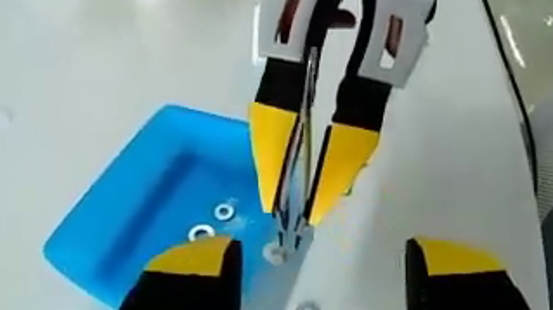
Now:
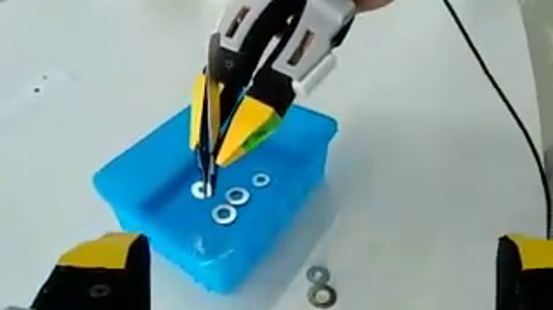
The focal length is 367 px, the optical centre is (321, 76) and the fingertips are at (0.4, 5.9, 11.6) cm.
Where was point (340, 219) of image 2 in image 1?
[320, 243]
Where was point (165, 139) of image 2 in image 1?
[115, 183]
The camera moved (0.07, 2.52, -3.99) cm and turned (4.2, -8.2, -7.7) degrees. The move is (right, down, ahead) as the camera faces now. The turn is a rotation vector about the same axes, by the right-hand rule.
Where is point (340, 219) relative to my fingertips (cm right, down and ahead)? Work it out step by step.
In image 1: (320, 243)
Lens distortion: noticeable, but triangulation still works here
Without the rotation = (320, 243) rotated by (-4.2, 8.2, 7.7) degrees = (348, 280)
Parallax in y = 280 - 219 = 61 px
Pixels from centre = 280 - 76 = 204 px
Depth = (focal length * move down - pixels from centre * move ahead) / parallax = (367 * 2.52 - 204 * (-3.99)) / 61 = (924.84 - (-813.96)) / 61 = 1738.8 / 61 = 28.5 cm
Right of the camera: about 1.6 cm
Down from the camera: about 11.7 cm
Offset = (right, down, depth) - fingertips = (1.6, 11.7, 28.5) - (0.4, 5.9, 11.6) = (1.2, 5.8, 16.9) cm
Between the fingers? no
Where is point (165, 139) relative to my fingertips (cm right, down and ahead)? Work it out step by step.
In image 1: (115, 183)
Lens distortion: too large to triangulate
Depth by eye: about 28.0 cm
Right of the camera: about -12.8 cm
Down from the camera: about 5.2 cm
Offset = (right, down, depth) - fingertips = (-12.8, 5.2, 28.0) - (0.4, 5.9, 11.6) = (-13.2, -0.7, 16.4) cm
Between the fingers? no
